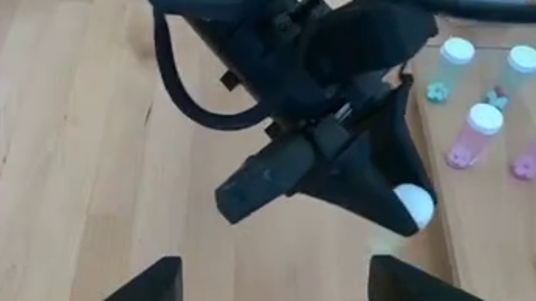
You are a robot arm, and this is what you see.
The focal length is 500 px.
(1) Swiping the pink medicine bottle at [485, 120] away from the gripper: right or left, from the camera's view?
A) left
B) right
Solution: B)
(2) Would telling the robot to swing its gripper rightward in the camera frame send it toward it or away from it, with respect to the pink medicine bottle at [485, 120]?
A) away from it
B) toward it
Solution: B)
